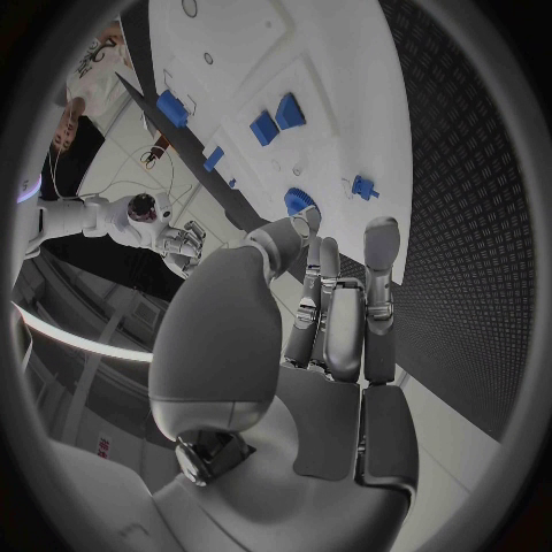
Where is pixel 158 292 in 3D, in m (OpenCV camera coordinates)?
(-1.442, 0.152, 1.529)

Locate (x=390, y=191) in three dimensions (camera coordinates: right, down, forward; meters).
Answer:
(0.086, -0.053, 0.097)

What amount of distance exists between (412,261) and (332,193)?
10.7 cm

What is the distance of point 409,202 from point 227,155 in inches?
10.23

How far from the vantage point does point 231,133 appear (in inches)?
7.33

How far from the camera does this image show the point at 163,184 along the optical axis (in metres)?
1.135

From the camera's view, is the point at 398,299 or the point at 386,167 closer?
the point at 386,167

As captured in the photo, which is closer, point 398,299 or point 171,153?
point 398,299

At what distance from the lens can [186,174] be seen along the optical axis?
3.979ft

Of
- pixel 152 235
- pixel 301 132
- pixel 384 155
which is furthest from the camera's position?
pixel 152 235

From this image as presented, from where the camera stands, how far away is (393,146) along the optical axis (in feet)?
0.230

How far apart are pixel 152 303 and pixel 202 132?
4.064 meters

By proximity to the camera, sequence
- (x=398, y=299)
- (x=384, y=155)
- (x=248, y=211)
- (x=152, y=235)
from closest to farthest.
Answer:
(x=384, y=155)
(x=398, y=299)
(x=152, y=235)
(x=248, y=211)

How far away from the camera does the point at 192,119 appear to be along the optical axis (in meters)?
0.211

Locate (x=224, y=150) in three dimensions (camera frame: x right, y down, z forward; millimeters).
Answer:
(-88, -165, 214)

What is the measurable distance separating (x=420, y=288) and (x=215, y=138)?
1.127 ft

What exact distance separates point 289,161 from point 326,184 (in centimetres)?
4.8

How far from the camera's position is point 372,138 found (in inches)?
3.05

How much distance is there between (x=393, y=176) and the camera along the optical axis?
0.086 meters

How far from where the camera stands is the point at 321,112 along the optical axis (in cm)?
8.1

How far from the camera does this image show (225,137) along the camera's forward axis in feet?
0.640

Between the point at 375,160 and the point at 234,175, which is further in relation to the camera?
the point at 234,175

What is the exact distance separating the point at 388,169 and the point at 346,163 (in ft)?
0.116
